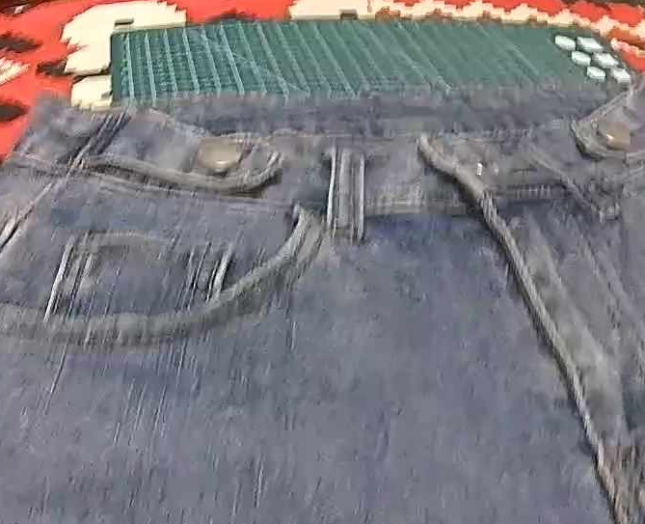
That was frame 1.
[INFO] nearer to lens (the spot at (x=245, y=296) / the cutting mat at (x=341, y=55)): The spot at (x=245, y=296)
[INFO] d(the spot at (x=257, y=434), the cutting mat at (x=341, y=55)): 23.9 centimeters
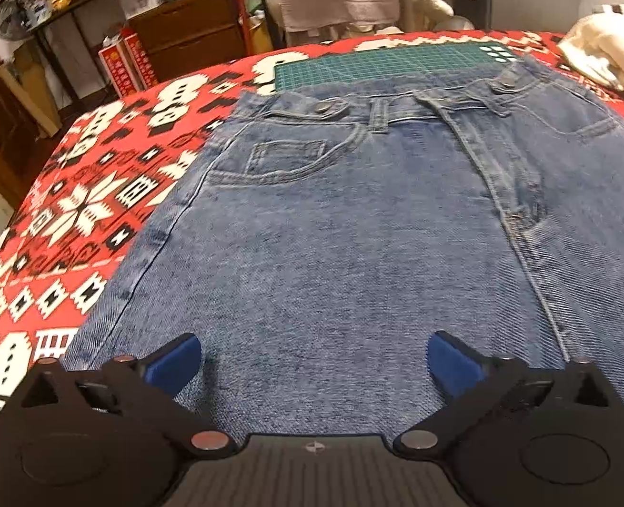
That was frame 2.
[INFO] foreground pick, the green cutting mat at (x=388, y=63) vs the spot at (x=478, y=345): The spot at (x=478, y=345)
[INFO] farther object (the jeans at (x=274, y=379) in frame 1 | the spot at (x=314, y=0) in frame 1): The spot at (x=314, y=0) in frame 1
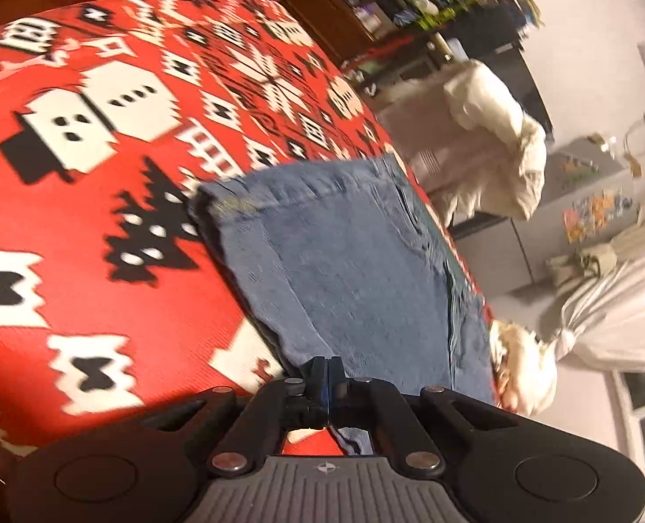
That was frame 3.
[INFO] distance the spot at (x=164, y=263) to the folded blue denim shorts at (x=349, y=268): 13.7 centimeters
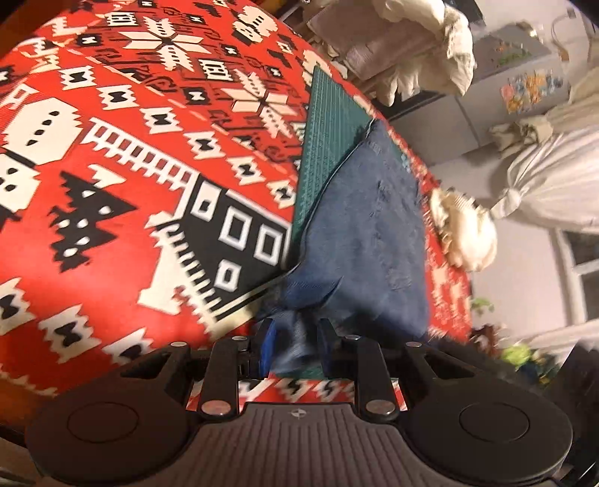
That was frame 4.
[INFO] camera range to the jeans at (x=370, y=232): 31.4 centimeters
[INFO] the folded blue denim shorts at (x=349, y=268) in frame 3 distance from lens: 23.3 centimeters
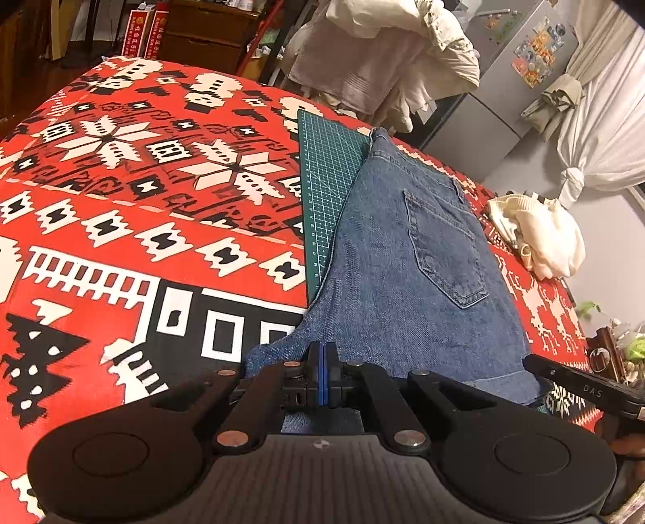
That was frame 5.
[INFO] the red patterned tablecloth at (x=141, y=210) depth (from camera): 18.0 centimeters
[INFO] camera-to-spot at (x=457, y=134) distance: 141.7 centimeters
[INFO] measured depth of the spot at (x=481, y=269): 31.2 centimeters
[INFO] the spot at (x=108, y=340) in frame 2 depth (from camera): 17.9 centimeters
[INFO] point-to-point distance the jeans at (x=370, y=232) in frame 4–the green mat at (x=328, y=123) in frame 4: 16.6 centimeters
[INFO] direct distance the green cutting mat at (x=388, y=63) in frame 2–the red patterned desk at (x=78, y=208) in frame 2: 35.3 centimeters
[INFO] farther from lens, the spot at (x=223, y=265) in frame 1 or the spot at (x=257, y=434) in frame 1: The spot at (x=223, y=265) in frame 1
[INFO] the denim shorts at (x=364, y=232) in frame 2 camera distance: 19.3 centimeters
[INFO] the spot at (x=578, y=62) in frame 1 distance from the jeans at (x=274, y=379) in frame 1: 30.2 centimeters
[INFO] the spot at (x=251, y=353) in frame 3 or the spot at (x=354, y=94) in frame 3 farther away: The spot at (x=354, y=94) in frame 3
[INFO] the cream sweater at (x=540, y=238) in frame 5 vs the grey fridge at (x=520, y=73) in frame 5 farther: The grey fridge
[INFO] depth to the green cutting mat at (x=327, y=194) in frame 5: 28.2 centimeters
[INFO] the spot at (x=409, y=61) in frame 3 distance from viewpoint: 130.0 centimeters
